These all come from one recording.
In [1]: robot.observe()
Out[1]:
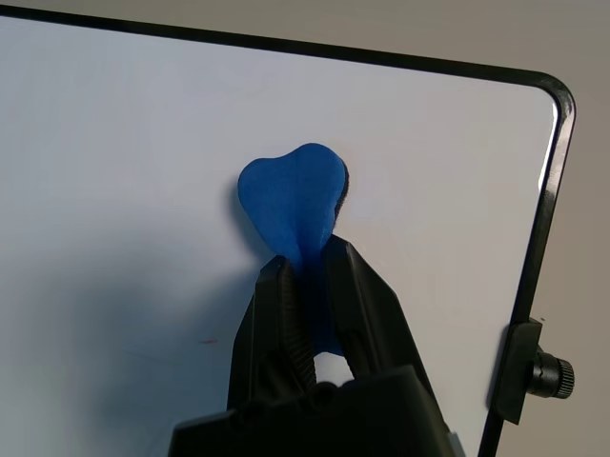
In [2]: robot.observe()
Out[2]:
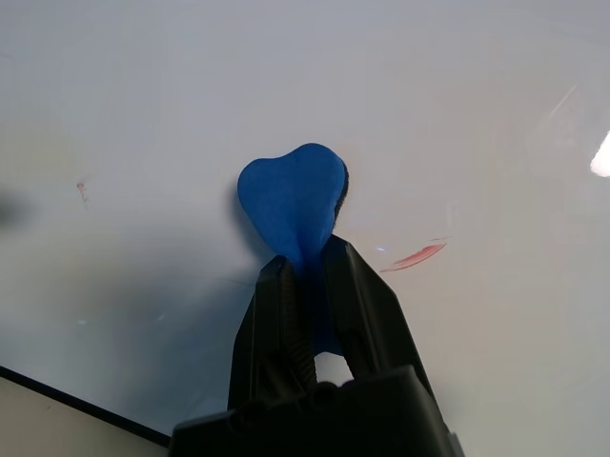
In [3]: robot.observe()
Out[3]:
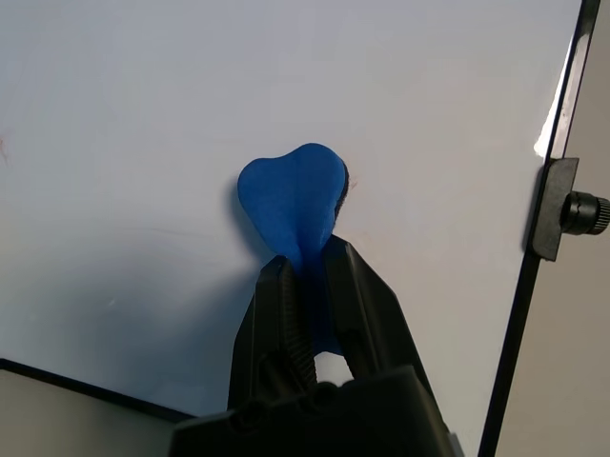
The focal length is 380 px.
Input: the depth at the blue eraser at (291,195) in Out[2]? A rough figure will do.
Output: 13 cm from the camera.
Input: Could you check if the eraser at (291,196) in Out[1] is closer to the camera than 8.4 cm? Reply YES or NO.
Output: NO
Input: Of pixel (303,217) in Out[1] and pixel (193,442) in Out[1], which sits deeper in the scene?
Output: The farther one is pixel (303,217) in Out[1].
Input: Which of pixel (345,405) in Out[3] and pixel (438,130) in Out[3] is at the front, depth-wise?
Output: Pixel (345,405) in Out[3] is in front.
